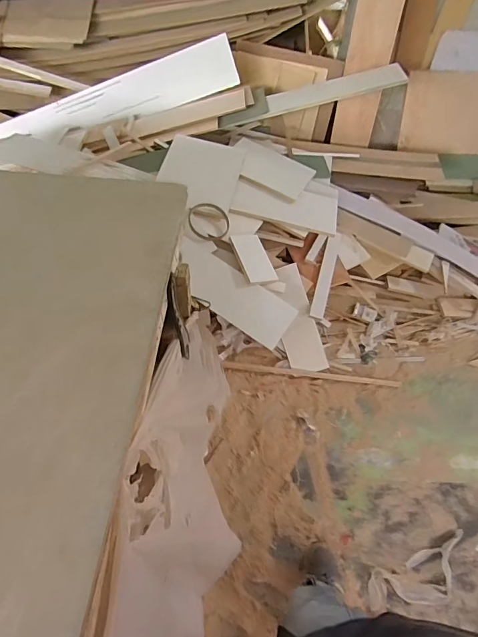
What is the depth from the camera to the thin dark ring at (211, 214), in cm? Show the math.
Edges: (187, 222), (229, 222)
Real span across the line of sight ~ 16.4 cm
Apparent span = 229 - 187 = 42 px
Focal length ~ 390 px
Distance = focal length * real span / apparent span = 390 * 16.4 / 42 = 152.3 cm
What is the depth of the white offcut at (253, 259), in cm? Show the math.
Edges: (240, 235), (264, 284)
Real span across the line of sight ~ 20.5 cm
Apparent span = sqrt((264 - 240)**2 + (284 - 235)**2) = 55 px
Distance = focal length * real span / apparent span = 390 * 20.5 / 55 = 145.4 cm
